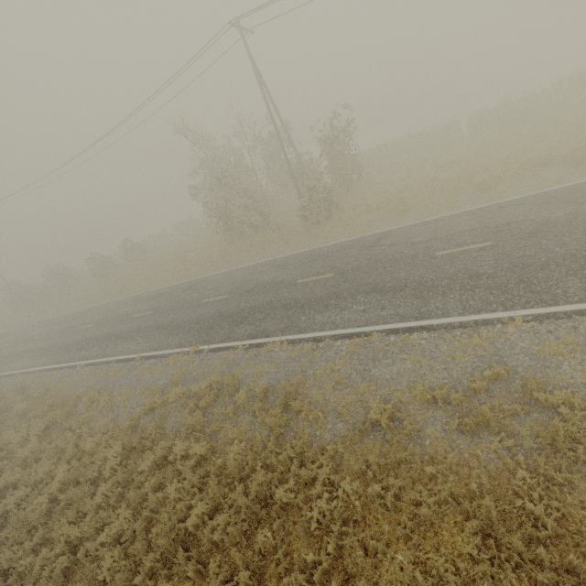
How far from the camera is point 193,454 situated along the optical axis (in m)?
8.17

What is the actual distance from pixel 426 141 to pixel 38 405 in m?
31.5

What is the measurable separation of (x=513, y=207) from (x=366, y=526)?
12454mm

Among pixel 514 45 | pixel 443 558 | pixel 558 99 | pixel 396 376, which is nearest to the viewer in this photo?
pixel 443 558

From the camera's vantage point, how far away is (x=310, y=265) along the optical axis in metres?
14.5

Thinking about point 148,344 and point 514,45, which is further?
point 514,45

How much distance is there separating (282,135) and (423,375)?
78.2 feet

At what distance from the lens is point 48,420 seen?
12383 millimetres

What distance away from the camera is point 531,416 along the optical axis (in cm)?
577

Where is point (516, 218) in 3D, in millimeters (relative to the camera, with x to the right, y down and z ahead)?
(8339, -2780, 10914)

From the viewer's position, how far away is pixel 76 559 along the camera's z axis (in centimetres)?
721

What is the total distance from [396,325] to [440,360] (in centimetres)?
174

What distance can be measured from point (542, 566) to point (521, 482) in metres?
1.05

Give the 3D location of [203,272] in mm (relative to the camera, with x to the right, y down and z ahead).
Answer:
(-6322, -1459, 20750)

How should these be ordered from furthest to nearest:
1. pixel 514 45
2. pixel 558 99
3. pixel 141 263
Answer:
1. pixel 514 45
2. pixel 141 263
3. pixel 558 99

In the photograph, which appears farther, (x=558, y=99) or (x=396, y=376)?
(x=558, y=99)

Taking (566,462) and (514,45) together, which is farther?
(514,45)

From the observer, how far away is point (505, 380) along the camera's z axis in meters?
6.52

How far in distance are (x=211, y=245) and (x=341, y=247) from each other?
1449cm

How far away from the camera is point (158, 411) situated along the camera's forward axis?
10.4 m

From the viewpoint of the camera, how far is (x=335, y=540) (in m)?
5.36

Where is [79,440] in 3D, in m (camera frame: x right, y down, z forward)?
(-7.79, 5.39, 10.67)

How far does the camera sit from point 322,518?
5633 millimetres
